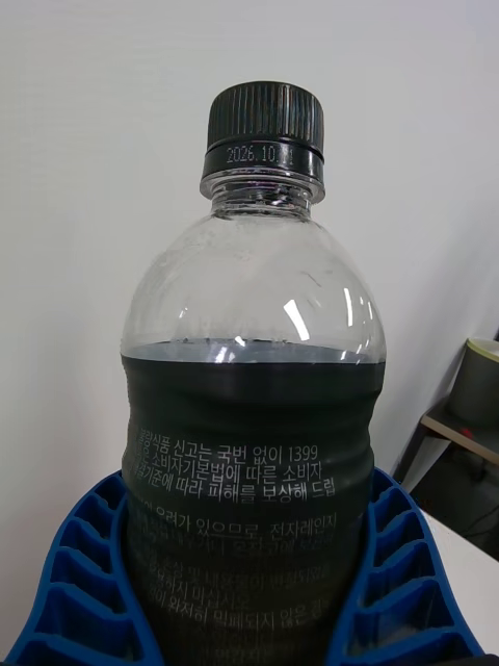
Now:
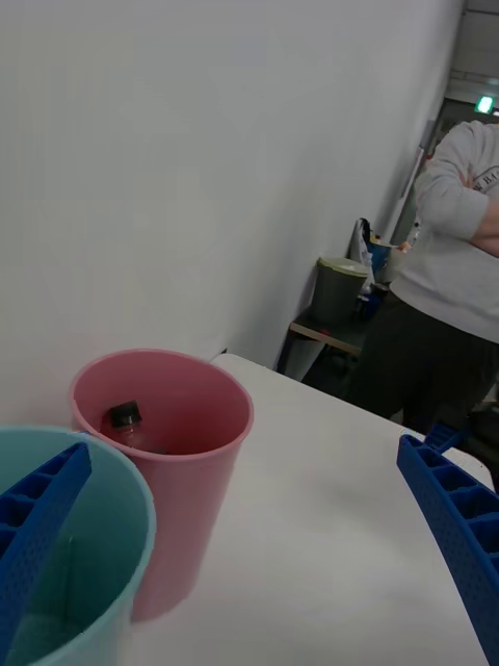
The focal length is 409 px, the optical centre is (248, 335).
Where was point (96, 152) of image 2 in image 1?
[177, 197]
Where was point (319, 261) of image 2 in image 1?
[467, 344]
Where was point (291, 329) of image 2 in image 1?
[422, 423]
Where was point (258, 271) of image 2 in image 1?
[393, 357]
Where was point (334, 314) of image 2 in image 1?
[480, 411]
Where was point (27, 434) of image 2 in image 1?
out of view
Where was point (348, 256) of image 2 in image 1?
[497, 339]
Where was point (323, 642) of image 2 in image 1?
out of view
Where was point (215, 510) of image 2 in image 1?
out of view
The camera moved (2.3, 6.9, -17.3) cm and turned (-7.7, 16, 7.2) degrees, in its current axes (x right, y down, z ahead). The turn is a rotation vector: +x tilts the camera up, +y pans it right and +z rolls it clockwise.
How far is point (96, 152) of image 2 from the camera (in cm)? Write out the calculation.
In image 1: (177, 197)
Lens distortion: small
Without the rotation = (177, 197) rotated by (7.7, -16, -7.2) degrees = (17, 134)
Disparity in x = 17 - 96 = -79 px
Pixels from centre = 17 - 248 = -231 px
Depth = (focal length · move right - pixels from centre · move ahead) / disparity = (409 · 2.3 - (-231) · (-17.3)) / (-79) = (940.7 - 3996.3) / (-79) = -3055.6 / (-79) = 38.7 cm
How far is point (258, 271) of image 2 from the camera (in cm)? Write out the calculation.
In image 1: (393, 357)
Lens distortion: small
Without the rotation = (393, 357) rotated by (7.7, -16, -7.2) degrees = (272, 292)
Disparity in y = 292 - 271 = 21 px
Pixels from centre = 292 - 335 = -43 px
Depth = (focal length · move down - pixels from centre · move ahead) / disparity = (409 · 6.9 - (-43) · (-17.3)) / 21 = (2822.1 - 743.9) / 21 = 2078.2 / 21 = 99.0 cm
